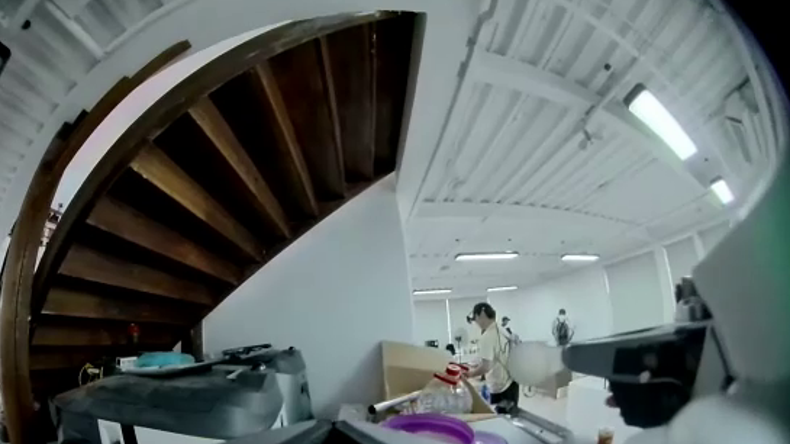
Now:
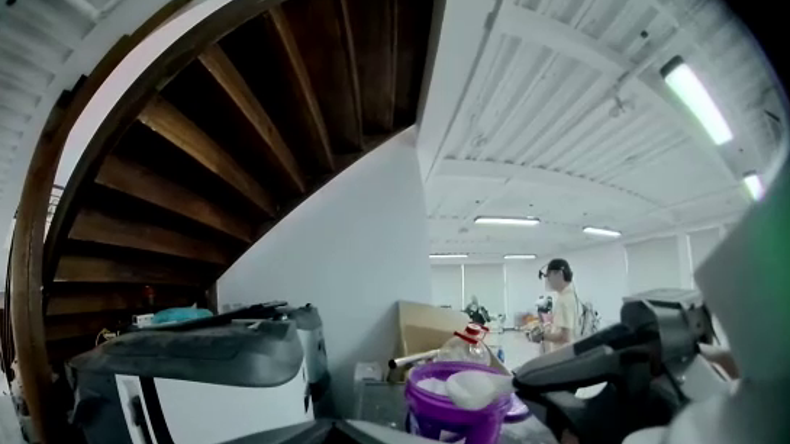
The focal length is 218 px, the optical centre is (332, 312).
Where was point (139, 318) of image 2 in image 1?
[123, 360]
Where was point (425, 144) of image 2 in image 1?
[404, 189]
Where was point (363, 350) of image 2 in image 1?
[347, 391]
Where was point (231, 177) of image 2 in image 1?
[218, 223]
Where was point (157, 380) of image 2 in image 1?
[137, 429]
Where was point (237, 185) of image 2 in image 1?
[223, 230]
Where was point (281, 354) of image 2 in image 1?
[257, 406]
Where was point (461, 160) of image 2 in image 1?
[439, 202]
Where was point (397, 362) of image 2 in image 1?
[378, 407]
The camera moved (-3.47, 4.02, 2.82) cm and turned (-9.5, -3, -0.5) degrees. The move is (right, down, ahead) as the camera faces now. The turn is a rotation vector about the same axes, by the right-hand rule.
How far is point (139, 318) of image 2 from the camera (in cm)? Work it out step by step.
Match in image 1: (123, 360)
Lens distortion: too large to triangulate
Depth by eye ≈ 59.3 cm
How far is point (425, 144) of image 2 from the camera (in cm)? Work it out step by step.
Match in image 1: (404, 189)
Lens distortion: too large to triangulate
Depth by eye ≈ 141.2 cm
